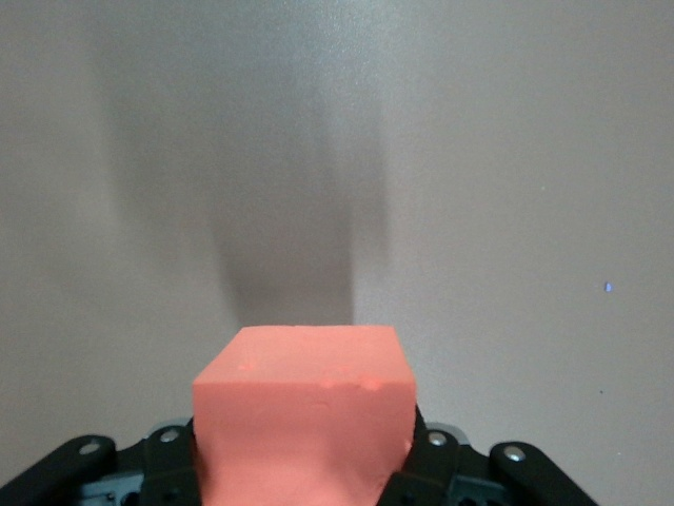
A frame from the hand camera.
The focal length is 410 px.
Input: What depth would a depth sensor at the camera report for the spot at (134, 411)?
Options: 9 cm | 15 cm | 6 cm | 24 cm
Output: 24 cm
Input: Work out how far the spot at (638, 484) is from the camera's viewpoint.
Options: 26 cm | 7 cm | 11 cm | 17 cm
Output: 26 cm
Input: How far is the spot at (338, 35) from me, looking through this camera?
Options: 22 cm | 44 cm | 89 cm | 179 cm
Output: 22 cm
